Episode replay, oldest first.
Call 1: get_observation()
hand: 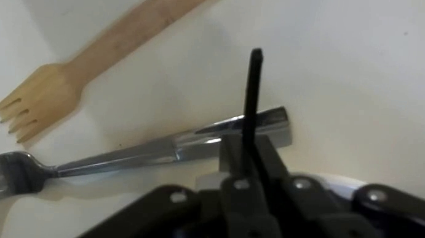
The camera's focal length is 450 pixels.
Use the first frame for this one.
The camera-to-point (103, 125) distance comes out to 222 mm.
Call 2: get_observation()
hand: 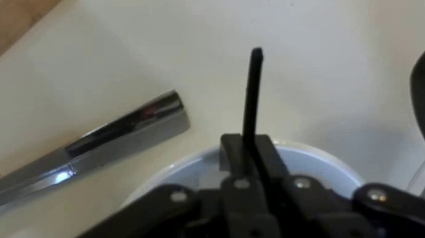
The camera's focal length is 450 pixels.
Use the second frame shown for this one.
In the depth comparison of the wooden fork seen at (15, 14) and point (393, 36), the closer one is the wooden fork seen at (15, 14).
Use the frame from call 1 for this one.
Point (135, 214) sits 111 mm from the camera.
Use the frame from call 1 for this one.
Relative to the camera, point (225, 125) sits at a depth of 212 mm.
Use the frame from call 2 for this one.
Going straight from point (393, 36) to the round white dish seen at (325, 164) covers 69 mm.
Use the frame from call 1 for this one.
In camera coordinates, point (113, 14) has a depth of 204 mm.
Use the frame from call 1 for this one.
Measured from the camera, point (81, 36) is 209 mm away.
